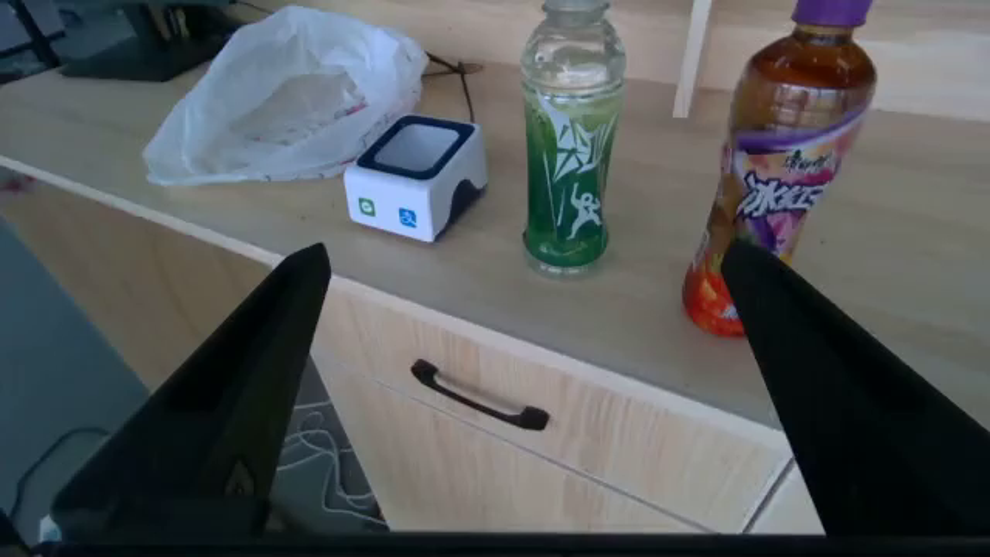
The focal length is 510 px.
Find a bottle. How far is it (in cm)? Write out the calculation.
Pixel: (806, 85)
Endpoints: (727, 140), (830, 183)
Span in pixels = √((830 - 727)² + (183 - 140)²) = 112 px
Real span ≈ 5.5 cm
Depth = focal length · real span / span in pixels = 510 · 5.5 / 112 = 25.0 cm
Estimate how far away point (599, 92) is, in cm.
29.8
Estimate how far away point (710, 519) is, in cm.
39.3
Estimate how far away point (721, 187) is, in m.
0.296
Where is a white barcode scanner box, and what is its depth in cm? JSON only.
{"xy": [418, 177], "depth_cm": 42.7}
